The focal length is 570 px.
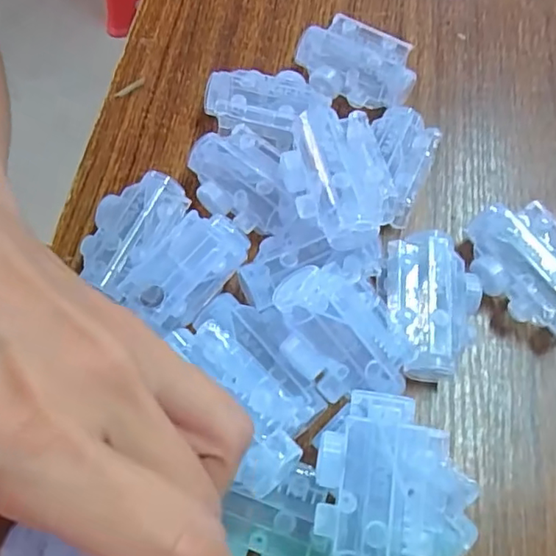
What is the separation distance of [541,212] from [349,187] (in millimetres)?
99

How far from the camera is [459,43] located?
0.36m

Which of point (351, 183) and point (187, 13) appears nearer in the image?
point (351, 183)

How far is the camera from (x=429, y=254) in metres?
0.27

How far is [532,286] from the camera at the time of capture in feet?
0.89

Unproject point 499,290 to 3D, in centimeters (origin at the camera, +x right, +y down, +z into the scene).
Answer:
(10.7, 0.5, 28.0)

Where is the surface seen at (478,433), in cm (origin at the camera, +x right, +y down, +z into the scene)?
(9.1, 7.1, 26.7)

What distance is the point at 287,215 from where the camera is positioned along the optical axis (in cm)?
28.1

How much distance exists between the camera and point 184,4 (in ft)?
1.23

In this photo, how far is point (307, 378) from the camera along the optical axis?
0.24m

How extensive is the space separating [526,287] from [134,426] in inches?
8.04

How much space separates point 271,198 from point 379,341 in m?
0.09

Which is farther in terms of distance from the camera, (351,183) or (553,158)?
(553,158)

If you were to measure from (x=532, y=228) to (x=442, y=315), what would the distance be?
67 mm

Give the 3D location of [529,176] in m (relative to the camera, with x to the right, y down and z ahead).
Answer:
(0.140, -0.057, 0.320)

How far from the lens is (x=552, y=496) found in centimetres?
25.6

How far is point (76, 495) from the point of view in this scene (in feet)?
0.39

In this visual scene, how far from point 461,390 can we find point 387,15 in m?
0.24

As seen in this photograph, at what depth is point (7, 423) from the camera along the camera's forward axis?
12.0 cm

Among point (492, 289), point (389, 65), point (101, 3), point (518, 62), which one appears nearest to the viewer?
point (492, 289)

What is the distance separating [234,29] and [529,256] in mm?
228

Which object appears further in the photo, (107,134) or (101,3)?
(101,3)

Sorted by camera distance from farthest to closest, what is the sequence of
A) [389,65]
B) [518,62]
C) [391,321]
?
[518,62]
[389,65]
[391,321]
